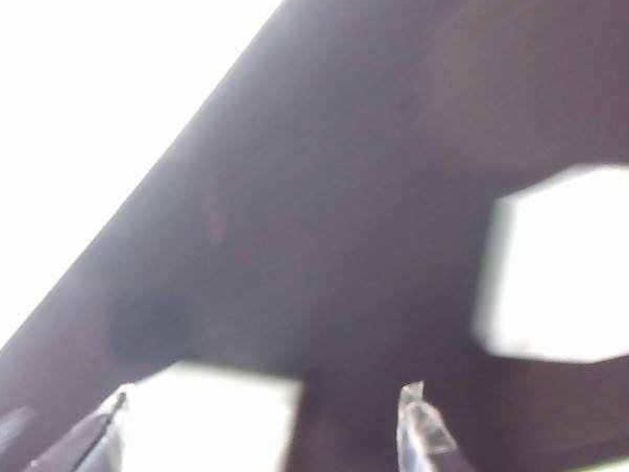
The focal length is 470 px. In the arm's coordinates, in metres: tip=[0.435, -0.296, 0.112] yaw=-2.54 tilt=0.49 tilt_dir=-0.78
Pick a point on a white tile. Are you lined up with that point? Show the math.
White tile: at (218, 415)
Spot straight below the gripper: (300, 332)
Offset right in the image ≈ -0.027 m
Offset up in the image ≈ -0.029 m
Image right, in the arm's axes = (cos(yaw), sin(yaw)) = (cos(-2.54), sin(-2.54)) = (-0.824, -0.566)
Image up, in the arm's axes = (-sin(yaw), cos(yaw)) = (0.566, -0.824)
Move = offset right × image right + offset up × image up = -0.027 × (-0.824, -0.566) + (-0.029) × (0.566, -0.824) = (0.006, 0.039) m
Goal = tip + move = (0.435, -0.296) + (0.006, 0.039) = (0.441, -0.257) m
Distance to move = √(0.006² + 0.039²) = 0.039 m
Lined up (within 0.02 m)? 0.039 ≥ 0.02, so no
